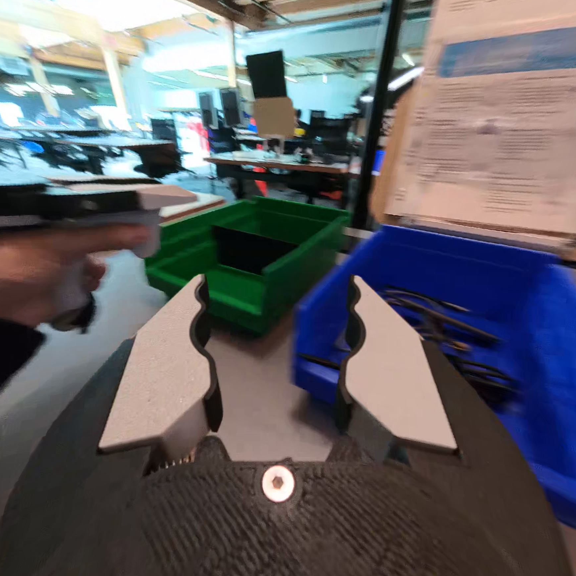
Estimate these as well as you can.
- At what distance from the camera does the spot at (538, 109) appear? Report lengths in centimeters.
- Around 39.7 cm
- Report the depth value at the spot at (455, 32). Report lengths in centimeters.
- Around 43.9 cm
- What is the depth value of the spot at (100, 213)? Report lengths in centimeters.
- Around 18.0 cm
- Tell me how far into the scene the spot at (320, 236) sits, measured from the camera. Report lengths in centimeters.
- Around 38.2 cm
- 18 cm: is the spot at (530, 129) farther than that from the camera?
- Yep
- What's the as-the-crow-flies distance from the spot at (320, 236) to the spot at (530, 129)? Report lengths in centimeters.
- Around 33.4 cm
